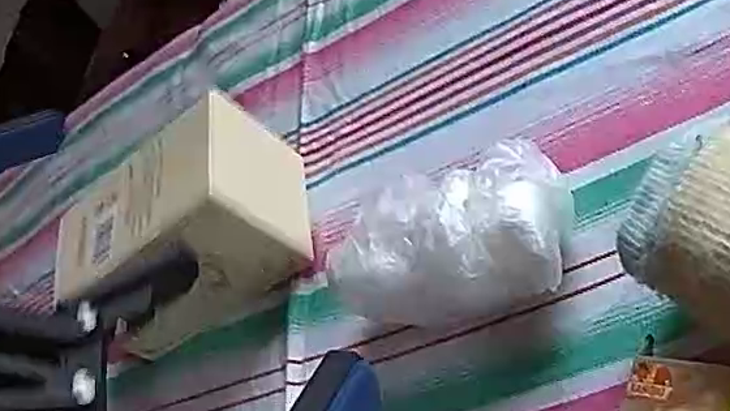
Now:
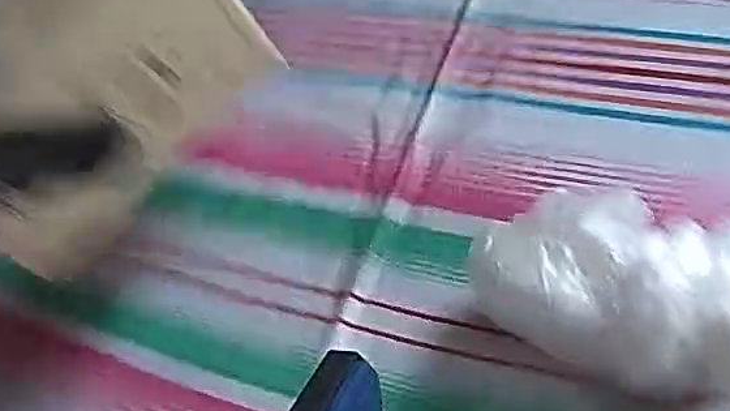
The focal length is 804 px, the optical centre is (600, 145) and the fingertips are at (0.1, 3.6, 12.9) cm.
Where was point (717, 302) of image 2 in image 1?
[488, 215]
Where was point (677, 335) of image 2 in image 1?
[468, 256]
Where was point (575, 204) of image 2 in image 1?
[372, 203]
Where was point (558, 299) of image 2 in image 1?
[376, 272]
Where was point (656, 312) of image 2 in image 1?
[439, 242]
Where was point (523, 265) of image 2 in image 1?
[354, 265]
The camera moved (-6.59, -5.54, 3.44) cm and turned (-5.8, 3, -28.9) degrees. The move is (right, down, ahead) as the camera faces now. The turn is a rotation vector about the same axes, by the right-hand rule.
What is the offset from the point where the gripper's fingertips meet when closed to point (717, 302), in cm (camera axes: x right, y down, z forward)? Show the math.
In image 1: (488, 215)
Lens distortion: small
Corrected for the turn = (488, 215) rotated by (5.8, -3, 28.9) degrees = (447, 63)
Parallax in x = 447 - 717 = -270 px
Pixels from centre = 447 - 600 = -153 px
Depth = (focal length * move right - pixels from centre * move ahead) / parallax = (804 * (-6.59) - (-153) * 3.44) / (-270) = (-5298.36 - (-526.32)) / (-270) = -4772.04 / (-270) = 17.7 cm
Right of the camera = (x - centre x) * depth / focal length = (717 - 600) * 17.7 / 804 = 2.6 cm
Down from the camera = (y - centre y) * depth / focal length = (302 - 145) * 17.7 / 804 = 3.5 cm
Offset = (right, down, depth) - fingertips = (2.6, 3.5, 17.7) - (0.1, 3.6, 12.9) = (2.5, -0.1, 4.8) cm
Between the fingers? no
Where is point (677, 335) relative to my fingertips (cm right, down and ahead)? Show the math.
In image 1: (468, 256)
Lens distortion: small
Corrected for the turn = (468, 256) rotated by (5.8, -3, 28.9) degrees = (409, 90)
Parallax in x = 409 - 677 = -268 px
Pixels from centre = 409 - 600 = -191 px
Depth = (focal length * move right - pixels from centre * move ahead) / parallax = (804 * (-6.59) - (-191) * 3.44) / (-268) = (-5298.36 - (-657.04)) / (-268) = -4641.32 / (-268) = 17.3 cm
Right of the camera = (x - centre x) * depth / focal length = (677 - 600) * 17.3 / 804 = 1.7 cm
Down from the camera = (y - centre y) * depth / focal length = (335 - 145) * 17.3 / 804 = 4.1 cm
Offset = (right, down, depth) - fingertips = (1.7, 4.1, 17.3) - (0.1, 3.6, 12.9) = (1.6, 0.5, 4.4) cm
Between the fingers? no
